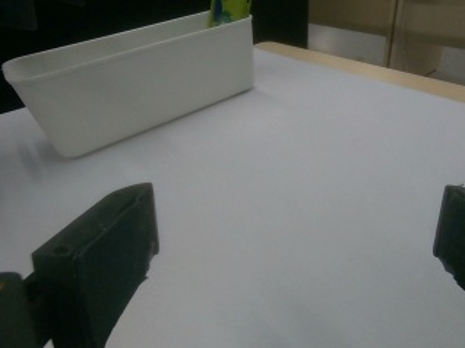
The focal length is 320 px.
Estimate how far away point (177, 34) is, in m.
0.454
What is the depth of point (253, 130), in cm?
36.5
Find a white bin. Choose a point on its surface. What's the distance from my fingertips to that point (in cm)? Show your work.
Where the fingertips would meet: pixel (290, 193), depth ≈ 11.2 cm
White bin: pixel (138, 78), depth ≈ 34.6 cm
Ahead = object depth − fingertip depth = 34.6 − 11.2 = 23.4 cm
Right of the fingertips ≈ -14.8 cm
Down from the fingertips ≈ -11.2 cm
Straight-line distance = √(ahead² + right² + down²) = √(23.4² + (-14.8)² + (-11.2)²) = 29.9 cm
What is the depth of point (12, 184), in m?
0.326
